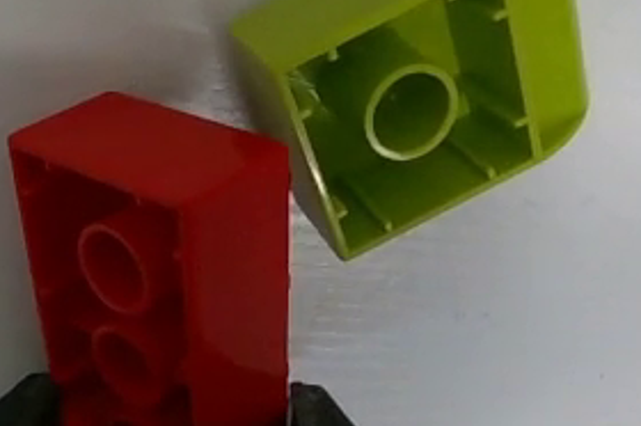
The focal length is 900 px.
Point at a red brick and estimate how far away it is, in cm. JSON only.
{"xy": [154, 319], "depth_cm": 11.6}
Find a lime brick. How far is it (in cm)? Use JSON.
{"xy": [426, 88], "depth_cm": 11.9}
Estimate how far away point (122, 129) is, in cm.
11.5
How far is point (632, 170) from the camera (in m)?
0.16
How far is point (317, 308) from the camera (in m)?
0.16
